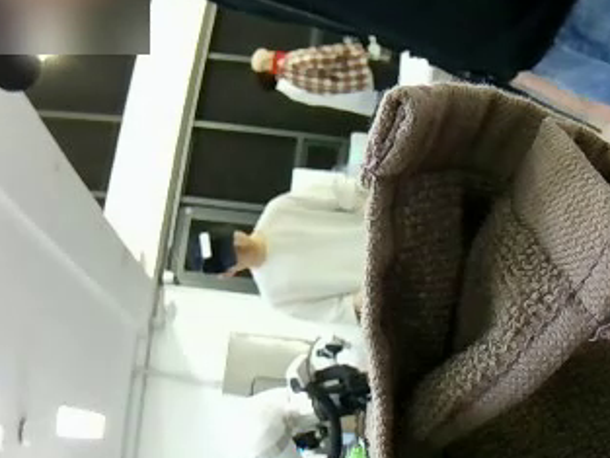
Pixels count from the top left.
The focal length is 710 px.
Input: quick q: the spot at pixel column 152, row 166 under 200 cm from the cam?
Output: No
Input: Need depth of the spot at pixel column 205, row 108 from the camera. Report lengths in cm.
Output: 590.3 cm
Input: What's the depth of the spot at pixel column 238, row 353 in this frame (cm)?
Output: 563.7 cm
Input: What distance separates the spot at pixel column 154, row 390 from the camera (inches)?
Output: 215.1 in
